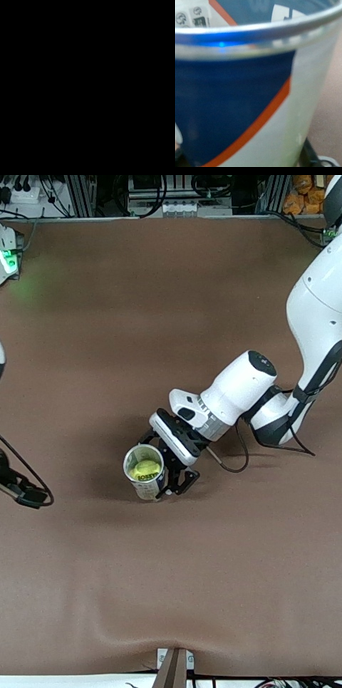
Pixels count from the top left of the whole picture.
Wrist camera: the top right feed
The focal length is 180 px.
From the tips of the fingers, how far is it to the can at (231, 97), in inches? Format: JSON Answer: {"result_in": 3.3}
